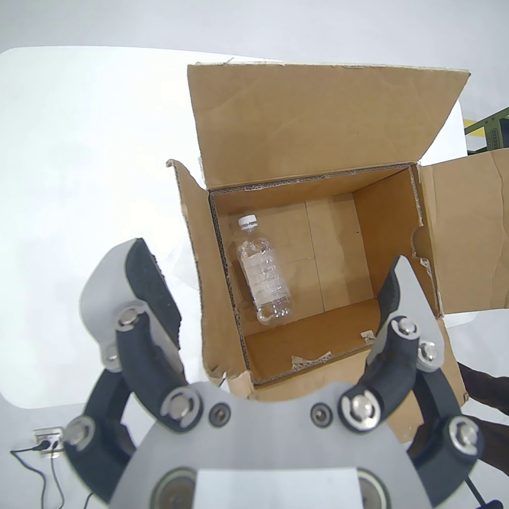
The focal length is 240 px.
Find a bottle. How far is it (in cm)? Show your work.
Position in the image: (261, 268)
Endpoints: (245, 275), (279, 264)
Size in the image = √((279 - 245)² + (275 - 264)²) = 36 px
Actual size ≈ 6.2 cm
Depth = focal length × actual size / size in the image = 240 × 6.2 / 36 = 41.3 cm
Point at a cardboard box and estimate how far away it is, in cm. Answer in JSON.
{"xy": [317, 150], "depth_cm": 27.3}
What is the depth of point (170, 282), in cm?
40.7
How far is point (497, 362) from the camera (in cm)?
137.0
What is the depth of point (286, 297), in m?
0.416
